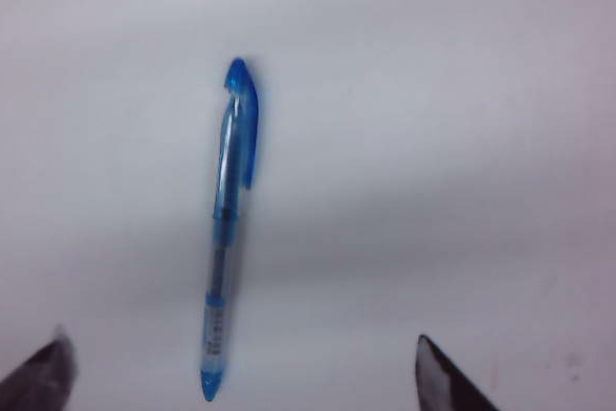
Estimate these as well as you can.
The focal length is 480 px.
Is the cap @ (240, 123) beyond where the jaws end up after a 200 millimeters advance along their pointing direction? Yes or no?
No
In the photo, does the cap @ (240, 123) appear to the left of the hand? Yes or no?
Yes
